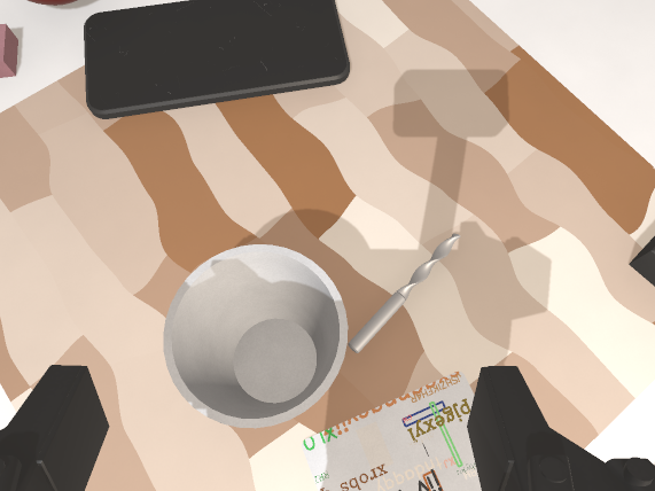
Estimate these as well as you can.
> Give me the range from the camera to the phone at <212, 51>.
326 mm
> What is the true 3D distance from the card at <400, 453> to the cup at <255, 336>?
89 mm
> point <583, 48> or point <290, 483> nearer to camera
Point <290, 483>
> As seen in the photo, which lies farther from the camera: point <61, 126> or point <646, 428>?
Point <61, 126>
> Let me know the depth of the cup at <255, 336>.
273 mm
